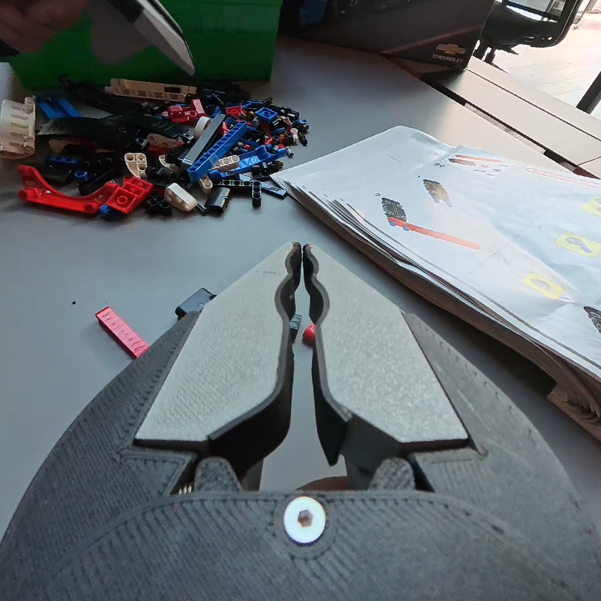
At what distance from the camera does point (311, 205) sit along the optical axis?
274mm

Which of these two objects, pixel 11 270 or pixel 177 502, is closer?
pixel 177 502

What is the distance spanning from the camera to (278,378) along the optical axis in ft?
0.255

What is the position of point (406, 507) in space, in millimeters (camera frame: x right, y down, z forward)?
(16, 30, 53)

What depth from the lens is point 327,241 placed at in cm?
25.9

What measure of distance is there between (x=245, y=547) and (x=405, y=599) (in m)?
0.021

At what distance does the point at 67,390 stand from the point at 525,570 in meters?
0.194

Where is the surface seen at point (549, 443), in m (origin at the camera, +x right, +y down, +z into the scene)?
(0.130, 0.073, 0.186)

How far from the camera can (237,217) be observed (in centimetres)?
26.4

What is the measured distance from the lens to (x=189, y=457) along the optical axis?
0.064m

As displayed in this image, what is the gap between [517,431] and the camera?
6.8 centimetres

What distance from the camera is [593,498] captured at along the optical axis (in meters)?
0.172

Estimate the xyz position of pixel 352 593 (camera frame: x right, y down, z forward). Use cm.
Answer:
(0.6, 3.6, 4.5)

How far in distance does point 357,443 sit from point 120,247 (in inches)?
8.66

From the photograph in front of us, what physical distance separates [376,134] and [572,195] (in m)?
0.191

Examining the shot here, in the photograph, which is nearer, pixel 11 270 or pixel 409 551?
pixel 409 551

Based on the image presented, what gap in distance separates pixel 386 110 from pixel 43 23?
1.102 feet

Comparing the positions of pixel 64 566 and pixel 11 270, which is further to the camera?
pixel 11 270

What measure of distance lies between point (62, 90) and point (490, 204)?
42.9 centimetres

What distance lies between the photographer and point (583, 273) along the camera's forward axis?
0.220m

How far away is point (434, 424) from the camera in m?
0.069
